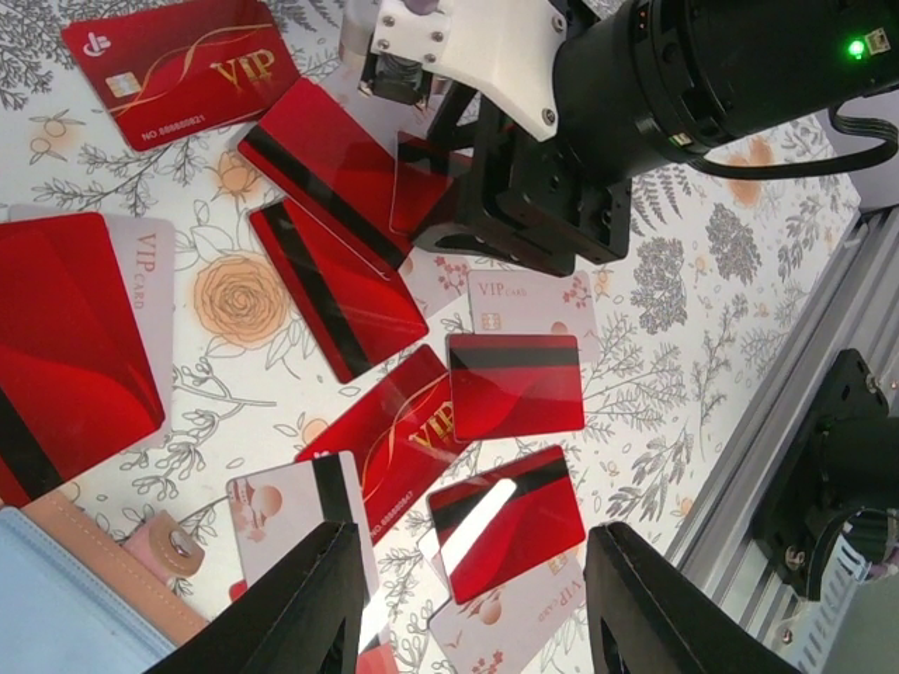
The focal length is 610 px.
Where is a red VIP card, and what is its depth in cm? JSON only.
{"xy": [188, 69], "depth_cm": 25.9}
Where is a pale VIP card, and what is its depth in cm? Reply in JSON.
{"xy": [527, 302], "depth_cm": 33.6}
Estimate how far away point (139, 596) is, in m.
0.218
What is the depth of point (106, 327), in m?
0.227
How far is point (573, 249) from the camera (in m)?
0.243
